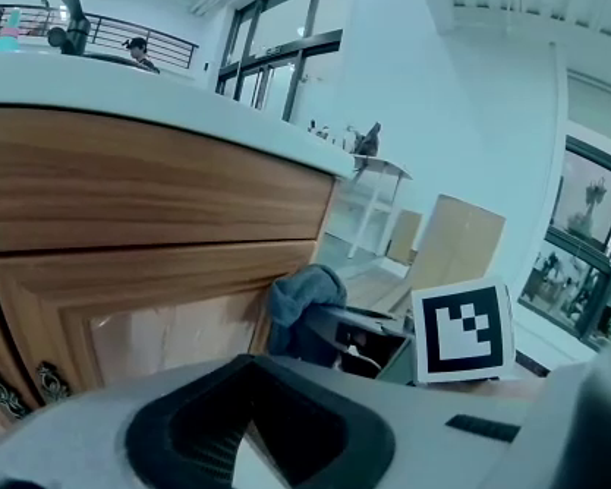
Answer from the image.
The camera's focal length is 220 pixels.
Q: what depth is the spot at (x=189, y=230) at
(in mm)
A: 131 mm
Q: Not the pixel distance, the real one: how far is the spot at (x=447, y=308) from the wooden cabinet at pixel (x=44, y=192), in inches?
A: 9.7 in
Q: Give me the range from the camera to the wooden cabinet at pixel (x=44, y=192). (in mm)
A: 57 mm
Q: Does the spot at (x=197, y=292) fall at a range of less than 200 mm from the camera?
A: Yep
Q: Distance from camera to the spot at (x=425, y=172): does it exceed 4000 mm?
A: Nope
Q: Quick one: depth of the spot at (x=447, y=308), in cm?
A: 14.5 cm
